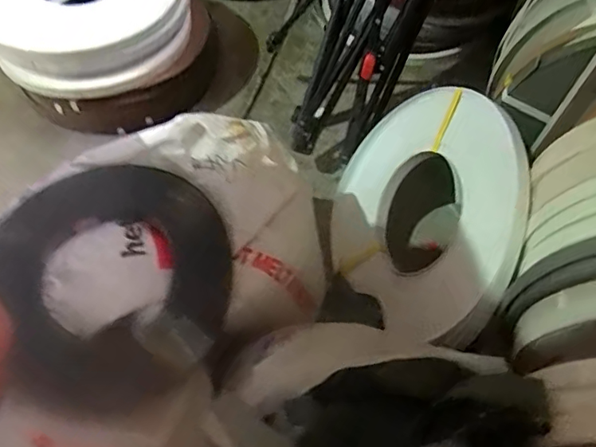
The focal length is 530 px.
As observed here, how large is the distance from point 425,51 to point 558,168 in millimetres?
706

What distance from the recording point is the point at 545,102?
2.432 ft

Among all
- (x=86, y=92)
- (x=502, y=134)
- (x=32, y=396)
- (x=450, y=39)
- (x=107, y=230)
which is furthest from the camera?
(x=450, y=39)

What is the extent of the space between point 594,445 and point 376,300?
1.357 feet

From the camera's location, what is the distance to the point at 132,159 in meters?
0.715

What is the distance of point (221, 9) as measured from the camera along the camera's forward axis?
1250mm

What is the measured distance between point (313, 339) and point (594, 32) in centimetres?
56.1

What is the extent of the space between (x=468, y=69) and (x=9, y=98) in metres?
0.995

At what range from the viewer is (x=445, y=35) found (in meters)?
1.233

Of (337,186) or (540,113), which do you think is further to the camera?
(337,186)

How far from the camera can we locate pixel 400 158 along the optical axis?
0.931 meters

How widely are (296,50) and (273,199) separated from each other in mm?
731

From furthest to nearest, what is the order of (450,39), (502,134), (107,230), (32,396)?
1. (450,39)
2. (502,134)
3. (107,230)
4. (32,396)

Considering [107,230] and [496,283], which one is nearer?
[107,230]

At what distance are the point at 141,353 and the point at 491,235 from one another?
1.658ft

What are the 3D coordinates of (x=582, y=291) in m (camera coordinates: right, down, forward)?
(0.286, 0.068, 0.537)

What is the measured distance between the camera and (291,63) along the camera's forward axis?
1333 millimetres

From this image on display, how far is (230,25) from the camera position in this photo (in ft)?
3.967

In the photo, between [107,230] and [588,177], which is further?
[107,230]

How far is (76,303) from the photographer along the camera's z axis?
604mm

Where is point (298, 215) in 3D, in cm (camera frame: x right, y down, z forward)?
(0.1, -1.1, 70.6)

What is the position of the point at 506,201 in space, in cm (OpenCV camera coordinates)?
(29.8, -3.2, 75.9)

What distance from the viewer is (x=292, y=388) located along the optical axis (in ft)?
1.560
